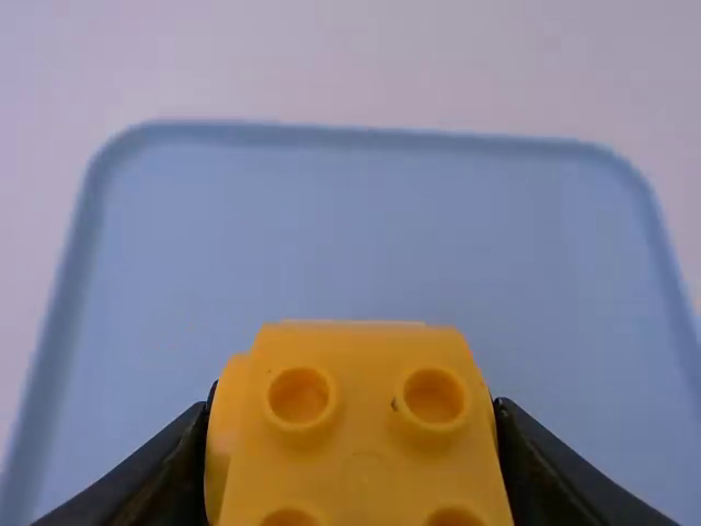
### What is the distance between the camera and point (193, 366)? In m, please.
0.173 meters from the camera.

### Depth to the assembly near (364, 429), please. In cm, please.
It's 6.8 centimeters away.

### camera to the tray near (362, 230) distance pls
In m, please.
Around 0.202 meters.

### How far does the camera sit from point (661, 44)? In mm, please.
Roughly 271 millimeters from the viewpoint.

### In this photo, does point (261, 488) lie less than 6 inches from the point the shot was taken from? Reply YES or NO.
YES.

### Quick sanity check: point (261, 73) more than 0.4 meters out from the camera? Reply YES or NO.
NO.

